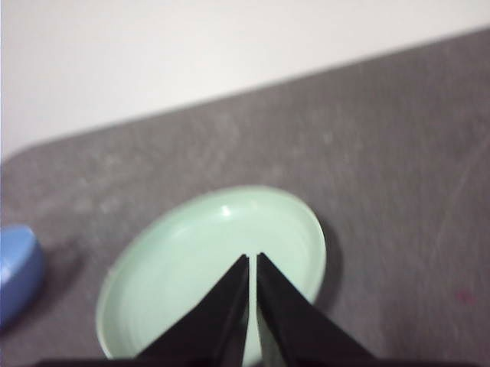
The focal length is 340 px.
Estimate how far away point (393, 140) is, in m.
0.408
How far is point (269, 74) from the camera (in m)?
0.690
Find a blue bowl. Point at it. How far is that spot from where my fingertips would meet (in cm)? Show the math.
Where the fingertips would meet: pixel (253, 265), depth ≈ 12.3 cm
Blue bowl: pixel (17, 271), depth ≈ 33.2 cm
Ahead = object depth − fingertip depth = 33.2 − 12.3 = 20.9 cm
Right of the fingertips ≈ -22.6 cm
Down from the fingertips ≈ 5.6 cm
Total distance = √(ahead² + right² + down²) = √(20.9² + (-22.6)² + 5.6²) = 31.3 cm
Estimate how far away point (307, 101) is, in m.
0.589
